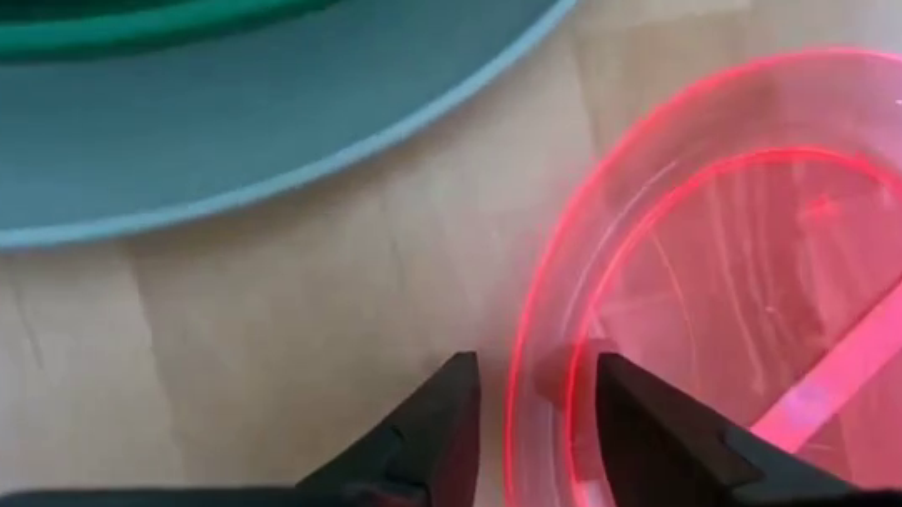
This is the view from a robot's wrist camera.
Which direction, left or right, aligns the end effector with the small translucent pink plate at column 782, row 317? right
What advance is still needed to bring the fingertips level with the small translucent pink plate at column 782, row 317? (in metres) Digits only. 0.024
